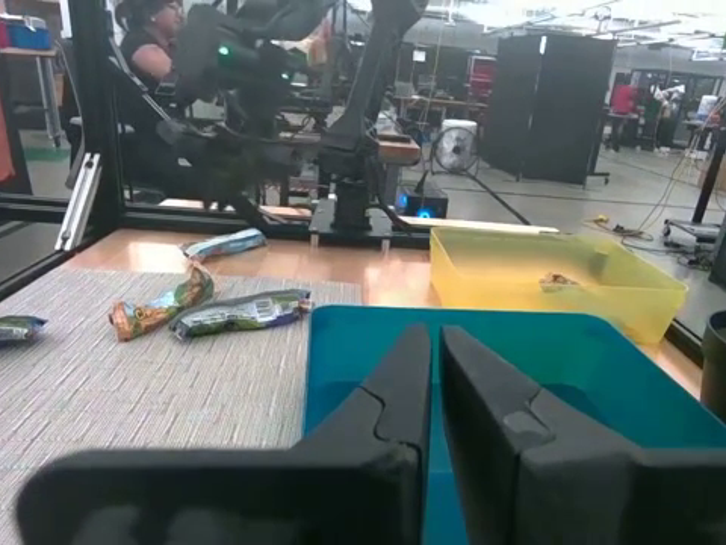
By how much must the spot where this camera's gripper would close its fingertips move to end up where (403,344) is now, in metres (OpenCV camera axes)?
(-0.009, -0.005, -0.017)

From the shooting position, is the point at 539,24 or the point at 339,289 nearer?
the point at 339,289

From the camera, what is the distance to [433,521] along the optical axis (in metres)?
0.276

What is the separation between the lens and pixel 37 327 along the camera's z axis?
436 millimetres

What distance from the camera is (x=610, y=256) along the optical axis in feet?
2.093

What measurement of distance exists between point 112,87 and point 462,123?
13.326 feet

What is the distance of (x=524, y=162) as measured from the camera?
4.621m

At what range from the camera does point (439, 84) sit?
4.289m

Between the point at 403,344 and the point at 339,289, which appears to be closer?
the point at 403,344

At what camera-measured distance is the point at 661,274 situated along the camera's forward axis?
1.751ft

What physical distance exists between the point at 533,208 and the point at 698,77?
1.939m

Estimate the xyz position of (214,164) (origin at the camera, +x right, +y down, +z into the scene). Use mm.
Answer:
(-180, -131, 606)

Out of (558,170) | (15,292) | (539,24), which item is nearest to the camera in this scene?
(15,292)

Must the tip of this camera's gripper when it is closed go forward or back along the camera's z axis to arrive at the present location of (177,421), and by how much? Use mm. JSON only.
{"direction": "forward", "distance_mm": 248}

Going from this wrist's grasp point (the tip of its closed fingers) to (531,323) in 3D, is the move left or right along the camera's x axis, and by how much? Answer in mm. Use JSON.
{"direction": "right", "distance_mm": 128}

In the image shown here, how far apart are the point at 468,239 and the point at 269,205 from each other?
13.83 inches

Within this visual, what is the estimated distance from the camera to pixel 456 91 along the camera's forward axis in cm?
430.6

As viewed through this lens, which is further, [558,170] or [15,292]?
[558,170]

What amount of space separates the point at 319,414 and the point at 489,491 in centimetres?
31.7

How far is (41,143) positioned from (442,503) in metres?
4.648

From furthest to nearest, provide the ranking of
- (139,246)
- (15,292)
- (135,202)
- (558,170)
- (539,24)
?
(558,170) → (539,24) → (135,202) → (139,246) → (15,292)

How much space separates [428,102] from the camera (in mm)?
4327

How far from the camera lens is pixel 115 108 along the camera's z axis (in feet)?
2.306

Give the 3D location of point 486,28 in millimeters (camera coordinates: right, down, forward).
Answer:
(1065, -2098, 4134)

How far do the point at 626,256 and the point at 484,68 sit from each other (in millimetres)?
4099

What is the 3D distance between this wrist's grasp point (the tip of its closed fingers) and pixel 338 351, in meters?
0.303

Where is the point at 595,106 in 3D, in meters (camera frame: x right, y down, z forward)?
(2.116, -1.506, 4.319)
